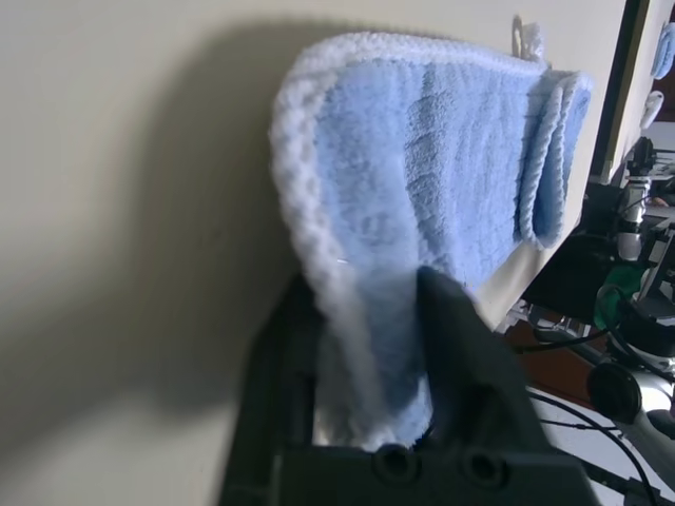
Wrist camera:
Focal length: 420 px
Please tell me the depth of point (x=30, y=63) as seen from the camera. 2.9 inches
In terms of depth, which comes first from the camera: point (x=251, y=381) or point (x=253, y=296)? Point (x=251, y=381)
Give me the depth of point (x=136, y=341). 4.1 inches
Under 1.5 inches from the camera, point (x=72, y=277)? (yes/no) No
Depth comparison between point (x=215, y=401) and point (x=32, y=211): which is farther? Point (x=215, y=401)
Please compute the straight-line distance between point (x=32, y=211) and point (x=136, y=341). 1.5 inches
